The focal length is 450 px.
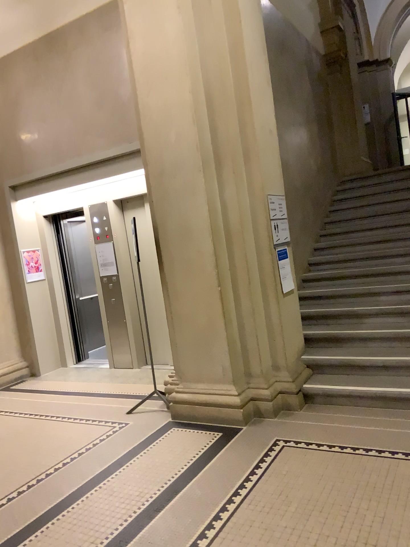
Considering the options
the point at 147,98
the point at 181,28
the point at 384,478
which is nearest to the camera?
the point at 384,478

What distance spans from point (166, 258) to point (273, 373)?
4.44ft

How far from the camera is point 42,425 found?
14.0 ft

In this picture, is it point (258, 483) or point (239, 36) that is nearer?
point (258, 483)

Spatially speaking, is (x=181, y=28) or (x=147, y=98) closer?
(x=181, y=28)

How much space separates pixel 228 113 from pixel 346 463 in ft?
9.06

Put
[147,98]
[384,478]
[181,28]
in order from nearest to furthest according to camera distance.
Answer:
1. [384,478]
2. [181,28]
3. [147,98]

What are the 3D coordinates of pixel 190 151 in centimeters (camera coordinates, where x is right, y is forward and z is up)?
(-11, 369, 94)

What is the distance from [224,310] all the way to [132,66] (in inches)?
86.5

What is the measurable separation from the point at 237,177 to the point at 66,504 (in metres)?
2.68

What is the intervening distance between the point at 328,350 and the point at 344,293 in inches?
30.2

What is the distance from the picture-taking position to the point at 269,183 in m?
3.96

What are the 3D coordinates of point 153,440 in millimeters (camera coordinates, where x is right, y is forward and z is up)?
(-396, 3574, -1358)

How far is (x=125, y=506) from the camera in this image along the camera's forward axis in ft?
8.87

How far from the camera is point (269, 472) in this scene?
2852mm

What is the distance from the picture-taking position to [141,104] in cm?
388

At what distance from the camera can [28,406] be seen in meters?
4.86

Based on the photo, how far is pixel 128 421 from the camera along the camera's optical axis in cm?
406

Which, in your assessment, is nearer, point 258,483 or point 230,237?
point 258,483

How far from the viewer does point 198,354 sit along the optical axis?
12.7 feet

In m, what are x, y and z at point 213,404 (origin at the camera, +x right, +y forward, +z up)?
(0.08, 3.78, -1.13)

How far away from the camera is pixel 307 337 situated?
4.63m

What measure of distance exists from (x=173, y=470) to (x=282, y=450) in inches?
29.6
